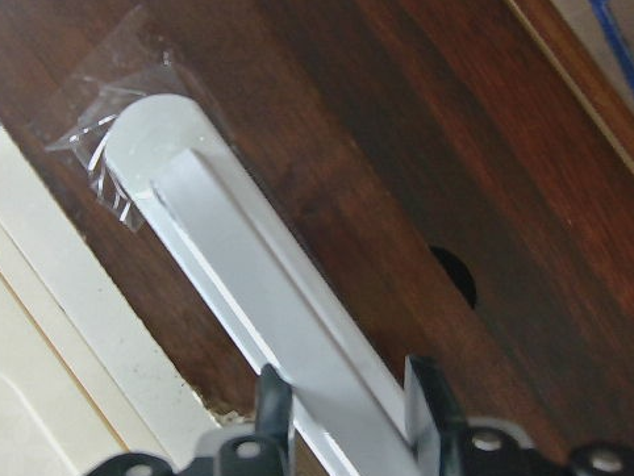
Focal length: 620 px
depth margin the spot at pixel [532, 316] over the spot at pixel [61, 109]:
3 in
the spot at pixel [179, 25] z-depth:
7 in
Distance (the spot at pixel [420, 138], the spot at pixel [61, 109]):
6 in
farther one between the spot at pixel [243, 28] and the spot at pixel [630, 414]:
The spot at pixel [630, 414]
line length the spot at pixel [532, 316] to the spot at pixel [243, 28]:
6 in
